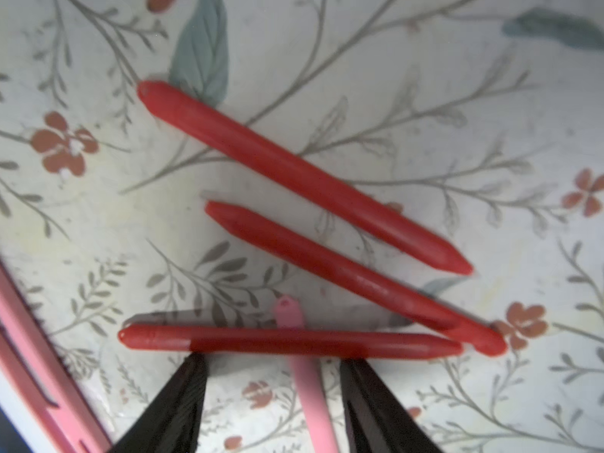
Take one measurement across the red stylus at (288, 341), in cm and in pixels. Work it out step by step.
Actual size ≈ 12.4 cm
Edges: (118, 335), (462, 348)
Size in pixels = √((462 − 118)² + (348 − 335)²) = 344 px
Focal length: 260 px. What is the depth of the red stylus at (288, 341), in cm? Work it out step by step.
Depth = focal length × actual size / size in pixels = 260 × 12.4 / 344 = 9.4 cm
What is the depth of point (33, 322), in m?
0.09
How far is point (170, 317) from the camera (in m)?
0.09
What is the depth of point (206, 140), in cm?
7.5
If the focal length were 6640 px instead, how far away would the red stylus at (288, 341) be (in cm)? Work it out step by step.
Depth = focal length × actual size / size in pixels = 6640 × 12.4 / 344 = 239.3 cm
